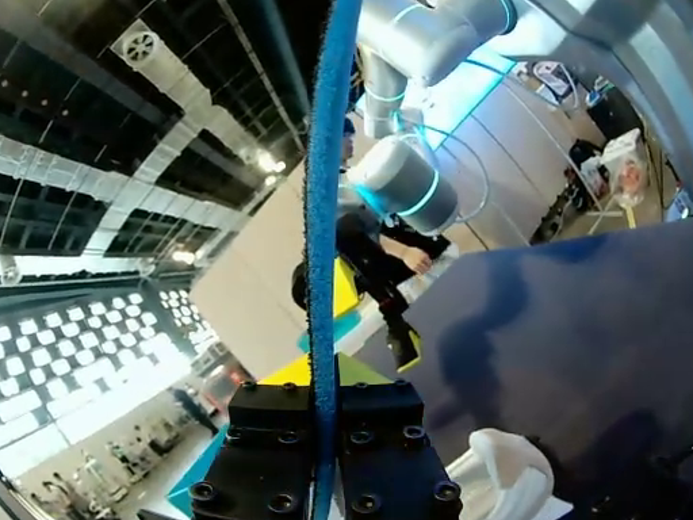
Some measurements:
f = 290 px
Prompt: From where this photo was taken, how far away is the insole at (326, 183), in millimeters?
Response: approximately 62 mm

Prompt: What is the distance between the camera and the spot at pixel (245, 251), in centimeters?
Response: approximately 238 cm

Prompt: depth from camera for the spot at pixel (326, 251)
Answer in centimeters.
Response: approximately 7 cm

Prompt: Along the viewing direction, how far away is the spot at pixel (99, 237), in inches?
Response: approximately 167 in

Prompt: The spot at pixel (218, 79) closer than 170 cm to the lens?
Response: nope

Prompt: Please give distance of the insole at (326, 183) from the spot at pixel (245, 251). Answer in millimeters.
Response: approximately 2473 mm

